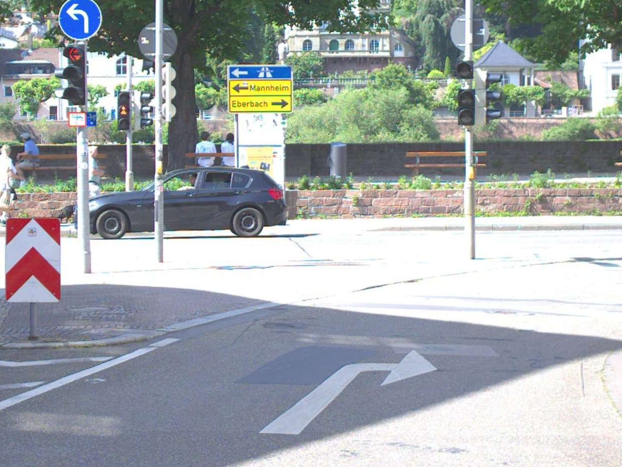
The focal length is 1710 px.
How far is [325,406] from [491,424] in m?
1.25

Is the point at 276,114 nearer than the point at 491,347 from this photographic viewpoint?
No

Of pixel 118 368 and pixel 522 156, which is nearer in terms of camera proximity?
pixel 118 368

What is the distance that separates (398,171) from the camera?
4936 centimetres

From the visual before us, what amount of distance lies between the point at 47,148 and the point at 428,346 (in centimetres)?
2674

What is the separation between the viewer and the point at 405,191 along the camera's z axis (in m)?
40.0

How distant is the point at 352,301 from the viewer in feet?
66.0

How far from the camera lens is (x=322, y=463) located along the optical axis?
9.59 m

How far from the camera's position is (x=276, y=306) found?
62.9 ft

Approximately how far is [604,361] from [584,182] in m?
26.9

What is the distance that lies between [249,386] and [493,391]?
5.96 feet

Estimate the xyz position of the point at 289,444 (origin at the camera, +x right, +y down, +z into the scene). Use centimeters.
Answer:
(-13, 124, 1021)

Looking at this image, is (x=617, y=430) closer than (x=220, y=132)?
Yes

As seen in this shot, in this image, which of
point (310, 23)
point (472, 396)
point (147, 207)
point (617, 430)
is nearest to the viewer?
point (617, 430)

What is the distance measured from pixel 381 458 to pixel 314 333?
6812 mm

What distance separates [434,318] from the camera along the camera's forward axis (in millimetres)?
18317

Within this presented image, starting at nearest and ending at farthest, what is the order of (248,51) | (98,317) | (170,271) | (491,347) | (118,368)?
(118,368) → (491,347) → (98,317) → (170,271) → (248,51)

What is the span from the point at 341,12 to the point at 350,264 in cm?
1840

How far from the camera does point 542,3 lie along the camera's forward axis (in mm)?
50716

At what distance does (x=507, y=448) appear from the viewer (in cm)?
1020

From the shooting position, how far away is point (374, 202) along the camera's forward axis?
39887 mm

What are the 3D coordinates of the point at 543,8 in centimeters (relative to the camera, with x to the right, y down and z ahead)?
(693, -665, 5123)

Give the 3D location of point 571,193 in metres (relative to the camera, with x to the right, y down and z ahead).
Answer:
(6.09, -0.92, 40.37)
